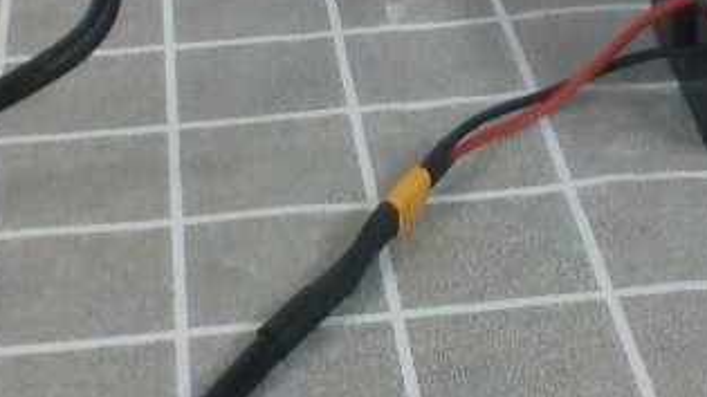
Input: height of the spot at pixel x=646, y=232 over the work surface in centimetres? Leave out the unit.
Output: 0.0
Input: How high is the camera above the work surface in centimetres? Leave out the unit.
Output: 21.4
